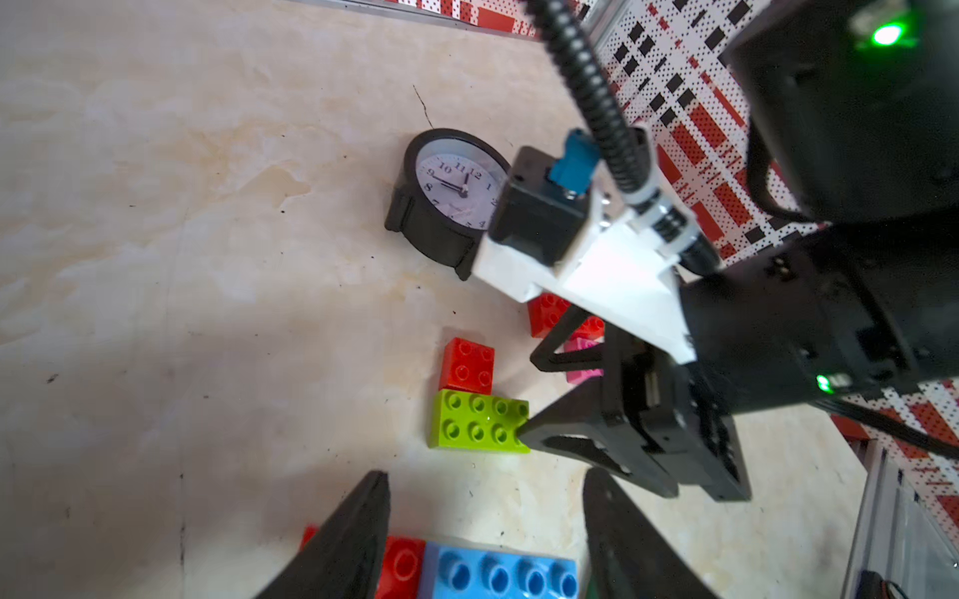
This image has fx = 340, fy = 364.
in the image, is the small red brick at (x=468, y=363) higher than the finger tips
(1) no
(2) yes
2

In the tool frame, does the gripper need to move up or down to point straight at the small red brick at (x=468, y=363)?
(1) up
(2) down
2

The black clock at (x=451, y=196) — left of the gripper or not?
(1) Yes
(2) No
1

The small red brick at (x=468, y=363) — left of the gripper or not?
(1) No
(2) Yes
2

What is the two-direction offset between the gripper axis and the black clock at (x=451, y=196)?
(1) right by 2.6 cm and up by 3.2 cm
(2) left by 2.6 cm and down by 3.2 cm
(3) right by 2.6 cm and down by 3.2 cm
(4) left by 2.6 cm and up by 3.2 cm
4

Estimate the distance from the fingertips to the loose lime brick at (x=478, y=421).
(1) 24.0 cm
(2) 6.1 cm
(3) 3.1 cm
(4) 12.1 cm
4

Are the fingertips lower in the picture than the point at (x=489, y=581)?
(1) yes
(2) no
2

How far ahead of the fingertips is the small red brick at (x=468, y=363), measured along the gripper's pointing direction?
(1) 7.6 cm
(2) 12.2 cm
2

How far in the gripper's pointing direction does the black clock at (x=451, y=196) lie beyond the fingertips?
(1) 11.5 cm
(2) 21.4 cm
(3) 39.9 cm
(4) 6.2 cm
2

